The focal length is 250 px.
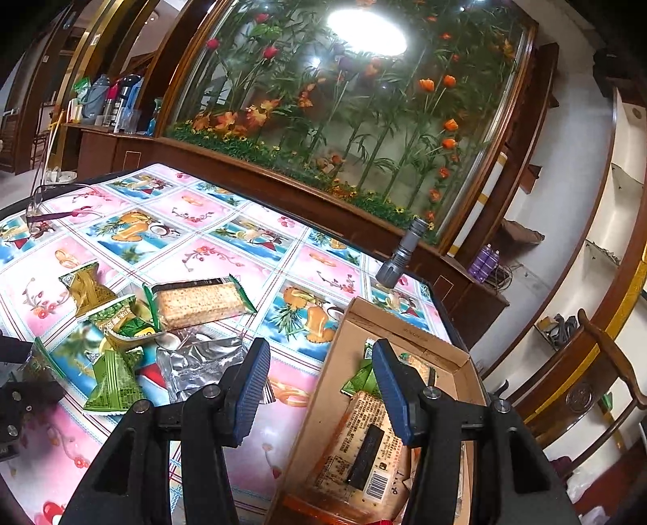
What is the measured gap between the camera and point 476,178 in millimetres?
1138

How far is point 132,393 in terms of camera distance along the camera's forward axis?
0.11 meters

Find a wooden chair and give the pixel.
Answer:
[599, 384]

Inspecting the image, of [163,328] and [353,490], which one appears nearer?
[353,490]

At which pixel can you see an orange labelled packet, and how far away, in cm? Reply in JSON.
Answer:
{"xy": [364, 444], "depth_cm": 15.4}

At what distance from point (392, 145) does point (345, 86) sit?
41.4 cm

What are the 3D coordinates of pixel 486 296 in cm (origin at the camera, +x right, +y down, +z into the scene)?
(101.7, 10.6, 126.4)

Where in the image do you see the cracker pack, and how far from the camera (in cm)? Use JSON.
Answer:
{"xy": [198, 303], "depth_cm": 21.1}

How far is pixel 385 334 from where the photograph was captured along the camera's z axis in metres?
0.33

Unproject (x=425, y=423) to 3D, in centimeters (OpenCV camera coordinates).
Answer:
(3.3, 4.5, 6.2)

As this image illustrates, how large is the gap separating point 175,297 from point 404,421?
21.2 centimetres

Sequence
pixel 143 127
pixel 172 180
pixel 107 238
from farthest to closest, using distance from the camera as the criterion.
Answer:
pixel 143 127, pixel 172 180, pixel 107 238

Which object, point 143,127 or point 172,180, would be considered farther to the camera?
point 143,127

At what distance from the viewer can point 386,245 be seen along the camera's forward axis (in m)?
1.32

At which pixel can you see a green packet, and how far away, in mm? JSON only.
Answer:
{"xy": [360, 380], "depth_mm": 222}

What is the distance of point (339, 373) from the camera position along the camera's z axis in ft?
0.79

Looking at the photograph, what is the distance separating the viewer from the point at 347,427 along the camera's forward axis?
0.543ft

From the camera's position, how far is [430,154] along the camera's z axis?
116.5cm

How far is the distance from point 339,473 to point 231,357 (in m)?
0.12

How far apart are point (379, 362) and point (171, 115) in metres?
1.61

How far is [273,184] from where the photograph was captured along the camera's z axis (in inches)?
46.18
